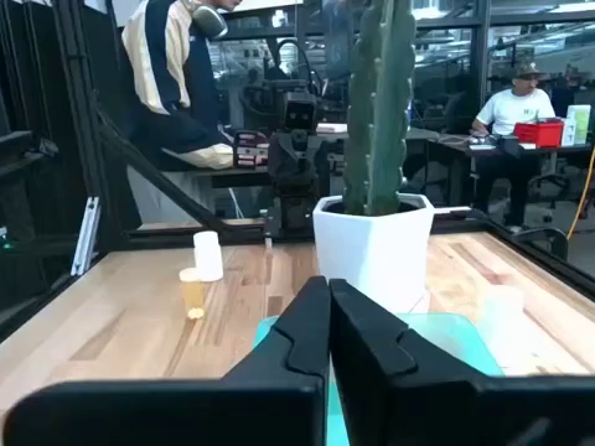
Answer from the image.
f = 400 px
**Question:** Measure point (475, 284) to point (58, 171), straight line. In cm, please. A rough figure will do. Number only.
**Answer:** 91

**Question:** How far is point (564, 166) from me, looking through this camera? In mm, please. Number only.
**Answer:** 2482

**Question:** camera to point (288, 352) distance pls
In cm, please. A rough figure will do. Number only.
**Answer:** 6

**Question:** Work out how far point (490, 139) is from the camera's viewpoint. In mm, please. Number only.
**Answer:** 2389

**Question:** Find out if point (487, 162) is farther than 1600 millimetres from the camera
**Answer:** Yep

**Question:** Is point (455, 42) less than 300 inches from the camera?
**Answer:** Yep

